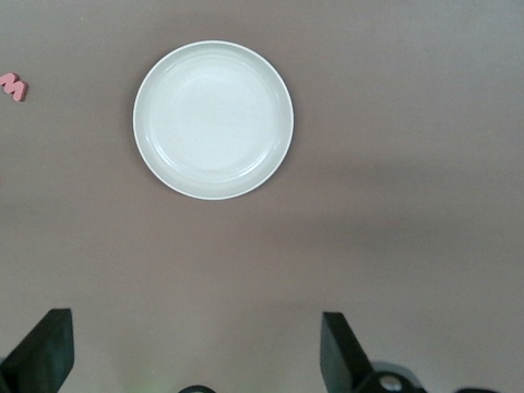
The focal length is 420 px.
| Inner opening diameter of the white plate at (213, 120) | 186 millimetres |
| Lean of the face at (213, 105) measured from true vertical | 89 degrees |
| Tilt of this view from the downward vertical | 20 degrees |
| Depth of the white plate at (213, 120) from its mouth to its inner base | 17 millimetres |
